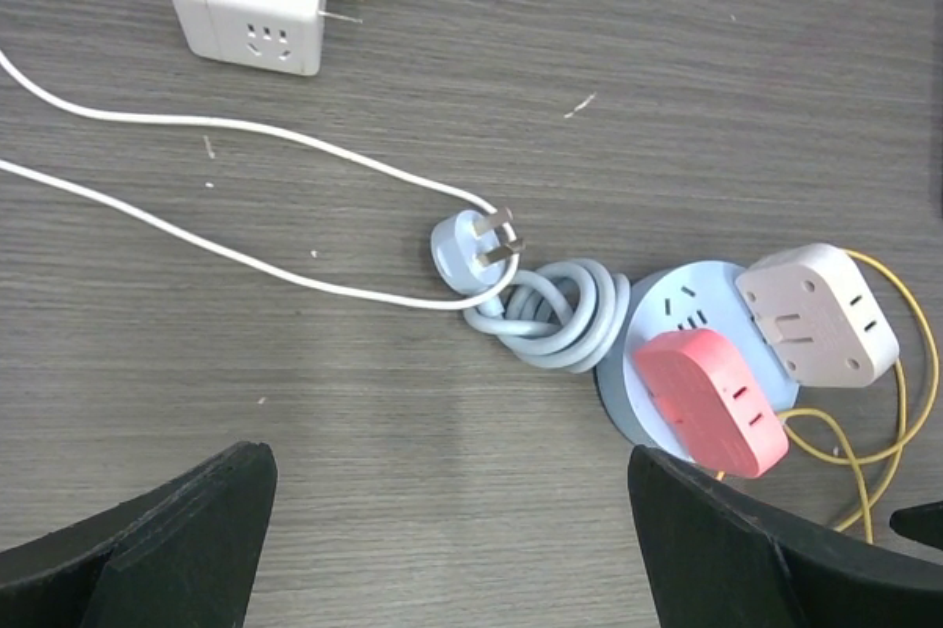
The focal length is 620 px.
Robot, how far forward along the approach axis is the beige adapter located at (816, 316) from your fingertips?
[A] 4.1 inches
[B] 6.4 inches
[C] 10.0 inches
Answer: [A]
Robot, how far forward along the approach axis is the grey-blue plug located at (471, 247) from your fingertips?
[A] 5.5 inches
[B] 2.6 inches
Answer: [A]
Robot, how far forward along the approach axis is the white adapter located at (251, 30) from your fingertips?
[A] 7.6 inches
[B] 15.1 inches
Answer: [A]
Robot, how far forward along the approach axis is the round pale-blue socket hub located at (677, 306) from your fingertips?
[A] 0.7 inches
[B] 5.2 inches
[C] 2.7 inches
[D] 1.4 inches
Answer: [B]
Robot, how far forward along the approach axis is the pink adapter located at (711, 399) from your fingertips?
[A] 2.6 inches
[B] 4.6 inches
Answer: [A]
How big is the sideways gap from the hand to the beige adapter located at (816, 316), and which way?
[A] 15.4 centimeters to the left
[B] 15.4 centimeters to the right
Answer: [B]
